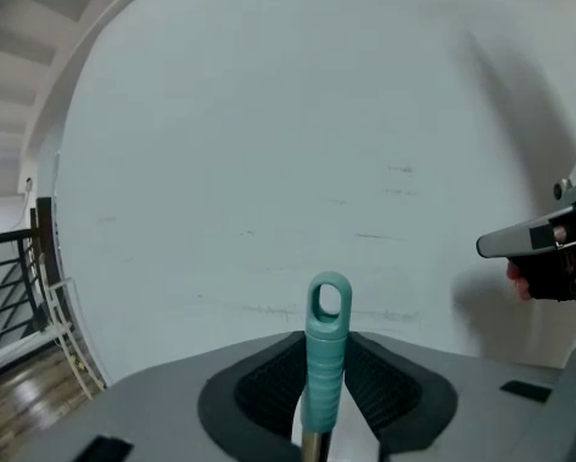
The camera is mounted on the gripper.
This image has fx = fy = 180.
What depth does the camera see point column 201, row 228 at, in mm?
291

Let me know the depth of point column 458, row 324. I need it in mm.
193

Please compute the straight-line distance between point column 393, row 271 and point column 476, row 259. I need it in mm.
137

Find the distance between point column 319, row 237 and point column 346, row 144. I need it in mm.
128

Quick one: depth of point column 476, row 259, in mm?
182

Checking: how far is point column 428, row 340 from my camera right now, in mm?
208

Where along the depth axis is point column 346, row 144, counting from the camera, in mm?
221

